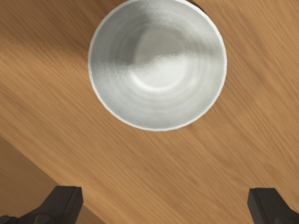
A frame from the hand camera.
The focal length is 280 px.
**Nearer to camera: the point at x=103, y=37, or the point at x=18, y=111? Tell me briefly.**
The point at x=103, y=37 is the nearer one.

**How far off is the bowl at x=157, y=63 from whoever took this picture? Tell me briefly.**
It's about 13.9 inches away.

**what is distance of the point at x=218, y=26 to the camera
Tell me briefly.**
Its depth is about 13.2 inches.

**what is distance of the point at x=192, y=63 to the camera
Tell me briefly.**
Roughly 13.8 inches.

**How far would I have to move to get from the point at x=192, y=63 to the point at x=115, y=106 in a straight line? Tell me briefly.**
It comes to 4.3 inches.

**Camera distance of the point at x=22, y=127? Tell me briefly.**
15.9 inches or so.

**Tell me how far it is between the bowl at x=157, y=63 and the point at x=22, y=127. Tell me briefly.**
Looks like 8.2 inches.

**What depth does the camera see the point at x=115, y=106 at? Tell me briefly.**
Somewhere near 13.7 inches.

